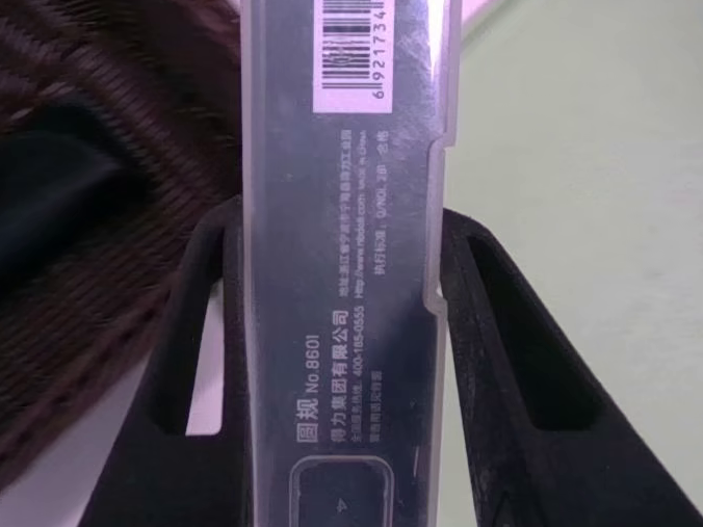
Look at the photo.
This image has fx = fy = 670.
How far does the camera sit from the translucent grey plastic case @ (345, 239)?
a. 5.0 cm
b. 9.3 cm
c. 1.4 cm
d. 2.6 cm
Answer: b.
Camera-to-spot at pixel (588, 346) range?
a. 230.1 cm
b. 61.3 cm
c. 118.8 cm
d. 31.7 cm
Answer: d.
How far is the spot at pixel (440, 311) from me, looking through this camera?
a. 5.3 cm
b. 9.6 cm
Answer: b.
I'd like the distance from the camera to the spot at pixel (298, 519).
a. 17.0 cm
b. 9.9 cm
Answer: b.
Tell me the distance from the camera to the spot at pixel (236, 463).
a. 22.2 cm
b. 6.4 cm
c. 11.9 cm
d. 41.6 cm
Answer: b.
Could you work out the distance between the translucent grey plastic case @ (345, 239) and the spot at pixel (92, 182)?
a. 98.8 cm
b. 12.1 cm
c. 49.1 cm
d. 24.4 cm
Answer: d.
